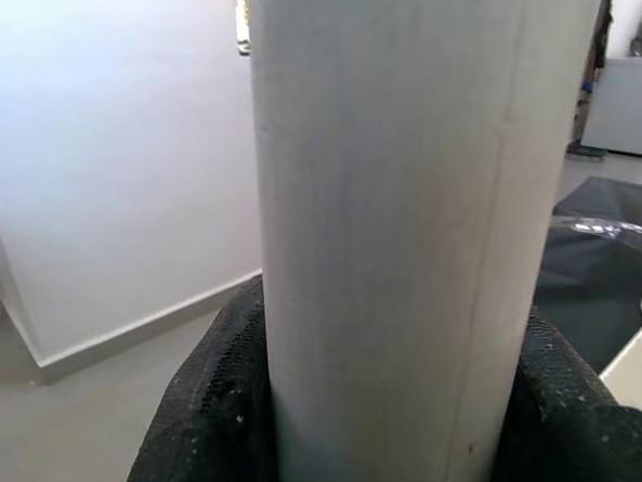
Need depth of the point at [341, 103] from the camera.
About 0.053 meters.
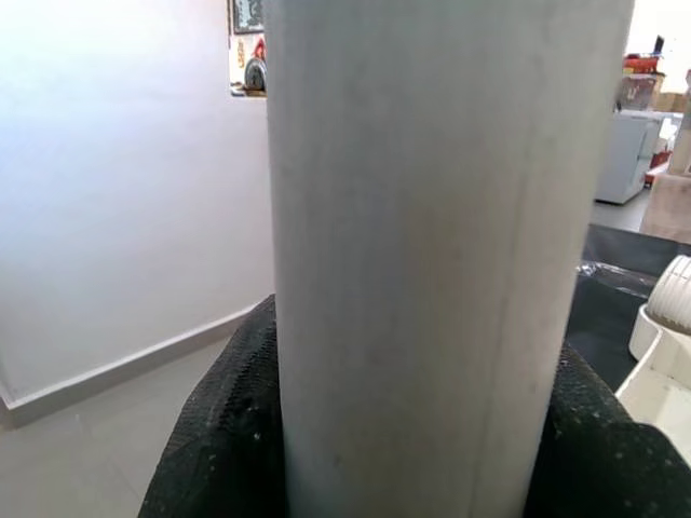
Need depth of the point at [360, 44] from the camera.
About 0.050 meters.
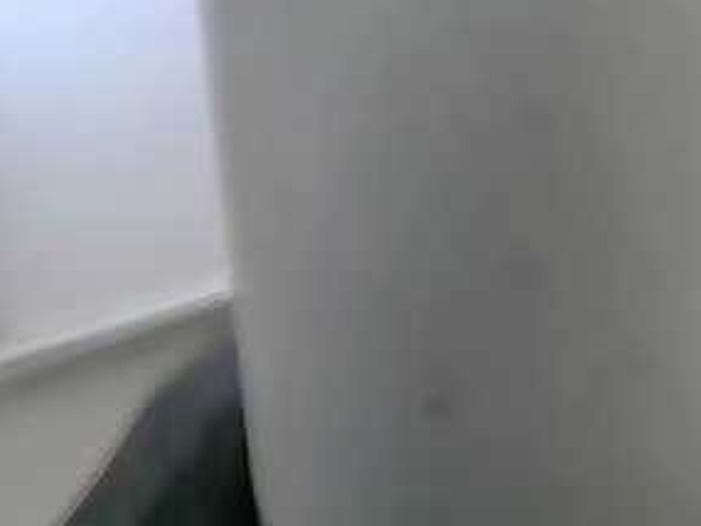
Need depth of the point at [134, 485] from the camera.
About 0.064 meters.
